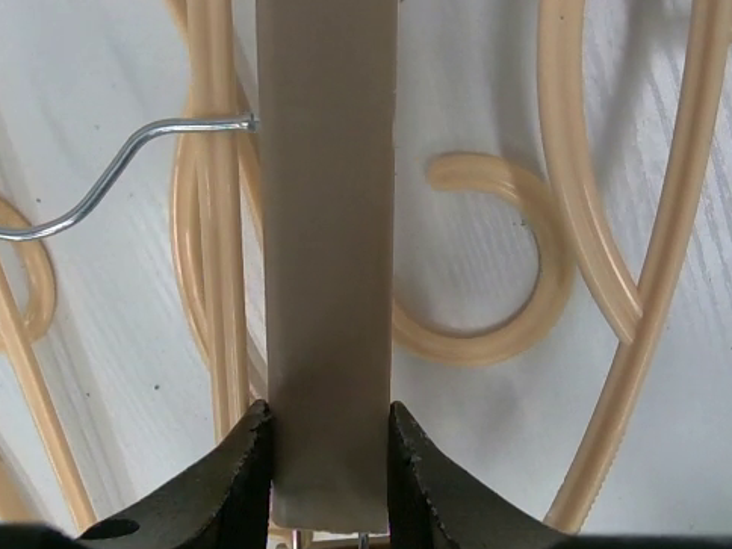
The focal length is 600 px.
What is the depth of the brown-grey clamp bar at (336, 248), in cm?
12.3
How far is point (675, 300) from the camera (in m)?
0.17
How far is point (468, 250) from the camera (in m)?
0.18
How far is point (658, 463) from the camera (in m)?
0.19
